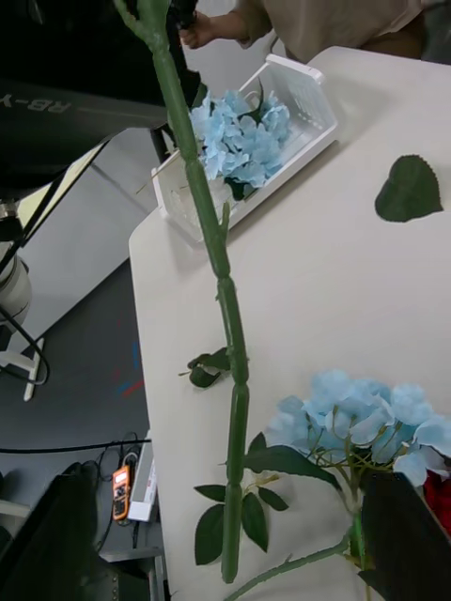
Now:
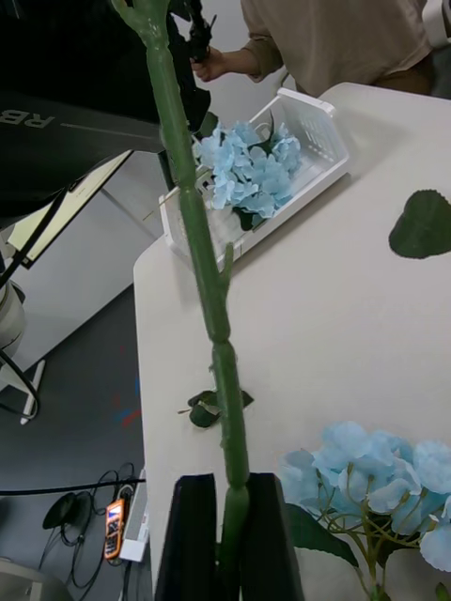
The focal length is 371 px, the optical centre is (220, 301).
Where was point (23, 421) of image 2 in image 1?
[26, 397]
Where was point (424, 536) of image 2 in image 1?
[396, 460]
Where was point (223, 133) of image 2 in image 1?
[212, 103]
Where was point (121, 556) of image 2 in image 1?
[129, 517]
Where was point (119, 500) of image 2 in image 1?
[125, 467]
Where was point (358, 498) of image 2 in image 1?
[342, 435]
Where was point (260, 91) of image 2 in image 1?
[249, 56]
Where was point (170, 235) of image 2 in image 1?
[164, 207]
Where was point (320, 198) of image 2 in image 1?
[310, 166]
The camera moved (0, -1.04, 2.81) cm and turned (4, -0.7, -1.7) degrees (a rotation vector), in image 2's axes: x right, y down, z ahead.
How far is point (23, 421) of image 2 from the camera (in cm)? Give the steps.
In image 1: (26, 397)
Lens distortion: small
Without the rotation = (26, 397) rotated by (-4, 0.7, 1.7) degrees = (25, 419)
Shift in x = 25 - 23 = 2 px, too small to triangulate
Estimated depth ≈ 267.5 cm
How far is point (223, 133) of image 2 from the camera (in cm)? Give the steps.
In image 1: (212, 103)
Lens distortion: small
Without the rotation = (212, 103) rotated by (-4, 0.7, 1.7) degrees = (222, 135)
Shift in y = 135 - 133 = 2 px, too small to triangulate
Estimated depth ≈ 72.6 cm
